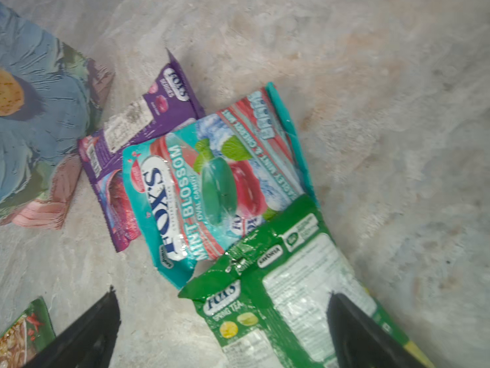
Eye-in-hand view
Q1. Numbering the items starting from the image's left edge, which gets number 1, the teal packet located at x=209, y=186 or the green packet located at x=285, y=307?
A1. the teal packet

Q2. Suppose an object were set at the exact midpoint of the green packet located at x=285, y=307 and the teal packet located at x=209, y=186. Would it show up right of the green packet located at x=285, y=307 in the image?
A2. no

